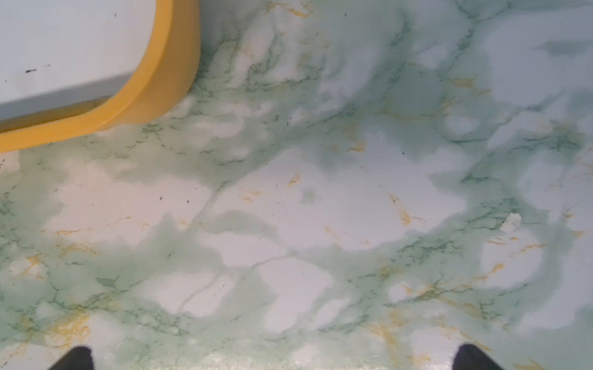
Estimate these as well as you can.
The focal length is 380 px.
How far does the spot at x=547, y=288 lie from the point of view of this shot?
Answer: about 202 mm
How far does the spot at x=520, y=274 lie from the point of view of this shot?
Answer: about 203 mm
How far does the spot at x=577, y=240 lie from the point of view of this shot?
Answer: about 200 mm
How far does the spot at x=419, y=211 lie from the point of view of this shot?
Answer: about 207 mm
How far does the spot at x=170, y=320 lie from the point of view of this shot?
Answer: about 221 mm
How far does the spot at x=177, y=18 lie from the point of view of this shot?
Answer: about 145 mm
